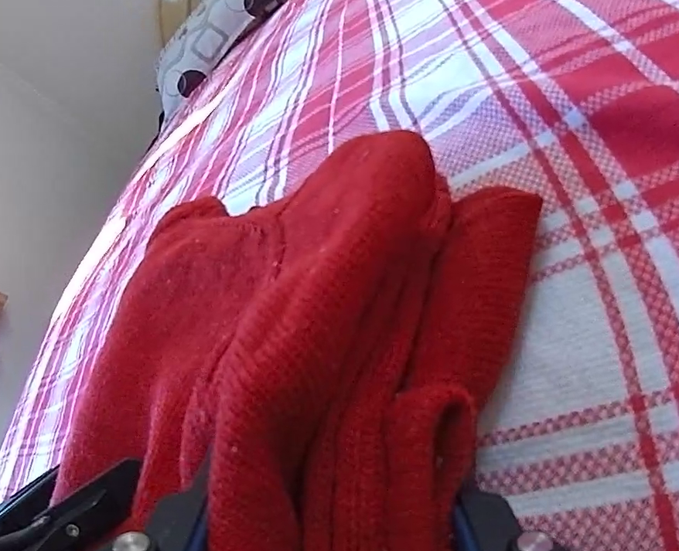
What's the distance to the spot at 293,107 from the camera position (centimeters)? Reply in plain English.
From where the picture was taken, the spot at 293,107 is about 38.9 cm away.
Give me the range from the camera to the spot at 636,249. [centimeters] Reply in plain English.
Seen from the camera, the spot at 636,249 lies at a depth of 10.9 cm.
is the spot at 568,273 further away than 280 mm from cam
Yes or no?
No.
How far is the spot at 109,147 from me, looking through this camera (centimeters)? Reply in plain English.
The range from the camera to the spot at 109,147 is 197.7 cm.
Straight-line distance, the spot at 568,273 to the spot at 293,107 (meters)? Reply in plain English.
Measured point to point, the spot at 568,273 and the spot at 293,107 are 0.320 m apart.
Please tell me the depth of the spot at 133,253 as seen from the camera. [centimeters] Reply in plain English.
Looking through the camera, the spot at 133,253 is about 49.8 cm away.
